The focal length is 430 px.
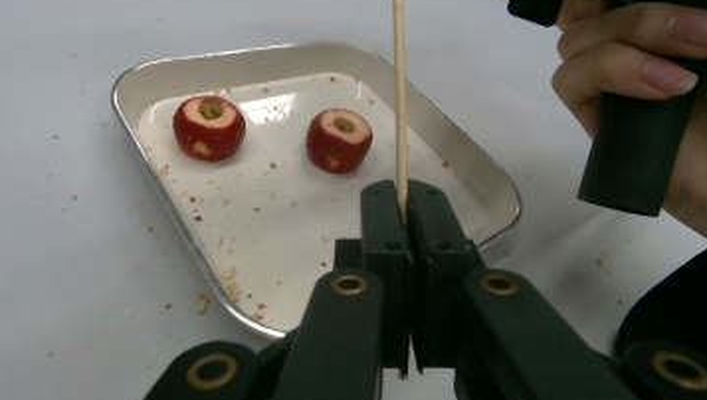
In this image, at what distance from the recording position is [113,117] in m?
0.19

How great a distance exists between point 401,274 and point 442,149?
166 millimetres

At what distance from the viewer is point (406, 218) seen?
0.09 meters

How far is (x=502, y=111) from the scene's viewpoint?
29.4 cm

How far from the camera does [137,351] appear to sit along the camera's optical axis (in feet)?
0.43

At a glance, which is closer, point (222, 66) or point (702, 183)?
point (702, 183)

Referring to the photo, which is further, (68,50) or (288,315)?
(68,50)

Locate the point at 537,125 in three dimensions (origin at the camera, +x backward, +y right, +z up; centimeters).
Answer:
(-29.6, 12.8, 5.2)

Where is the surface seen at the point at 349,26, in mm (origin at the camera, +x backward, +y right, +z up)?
(-313, -3, 128)

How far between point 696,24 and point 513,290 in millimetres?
103

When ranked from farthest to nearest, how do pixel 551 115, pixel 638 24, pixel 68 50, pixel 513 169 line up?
pixel 551 115 → pixel 513 169 → pixel 68 50 → pixel 638 24

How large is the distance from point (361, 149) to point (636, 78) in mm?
107

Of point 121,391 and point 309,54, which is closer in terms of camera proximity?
point 121,391

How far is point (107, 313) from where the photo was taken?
135 mm

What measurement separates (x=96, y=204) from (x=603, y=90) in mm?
179

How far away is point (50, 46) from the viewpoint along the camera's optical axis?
0.21 m

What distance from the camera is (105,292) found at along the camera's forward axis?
0.457 feet

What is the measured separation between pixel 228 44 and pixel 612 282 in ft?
0.81

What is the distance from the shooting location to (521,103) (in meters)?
0.31

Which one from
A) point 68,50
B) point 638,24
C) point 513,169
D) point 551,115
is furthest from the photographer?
point 551,115

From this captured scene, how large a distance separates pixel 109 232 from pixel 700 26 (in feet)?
0.64

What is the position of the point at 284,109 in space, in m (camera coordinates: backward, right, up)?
(-0.222, -0.036, 0.047)

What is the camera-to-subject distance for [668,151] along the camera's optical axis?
129 mm
